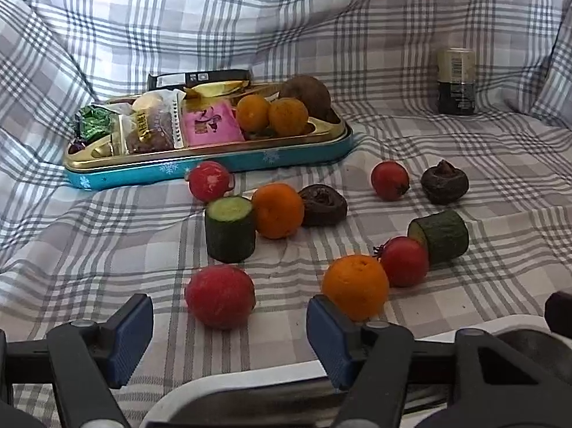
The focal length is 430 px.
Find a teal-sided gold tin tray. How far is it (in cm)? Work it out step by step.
Location: (93, 168)
Edge pixels: (65, 167), (352, 133)
Size in pixels = sqrt((352 - 65)**2 + (167 - 133)**2) = 289 px
Real size ~ 29.3 cm
Depth = focal length * real size / size in pixels = 430 * 29.3 / 289 = 43.6 cm
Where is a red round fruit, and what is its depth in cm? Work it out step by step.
Location: (390, 179)
Edge pixels: (375, 166), (403, 194)
Size in pixels = sqrt((403 - 375)**2 + (194 - 166)**2) = 40 px
Real size ~ 3.4 cm
Depth = focal length * real size / size in pixels = 430 * 3.4 / 40 = 36.5 cm
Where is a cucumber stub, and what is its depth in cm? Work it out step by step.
Location: (228, 215)
Edge pixels: (205, 230), (255, 229)
Size in pixels = sqrt((255 - 205)**2 + (230 - 229)**2) = 50 px
Real size ~ 3.5 cm
Depth = focal length * real size / size in pixels = 430 * 3.5 / 50 = 30.1 cm
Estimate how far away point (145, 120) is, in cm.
41.4
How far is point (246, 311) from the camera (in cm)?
24.6
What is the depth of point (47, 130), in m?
0.474
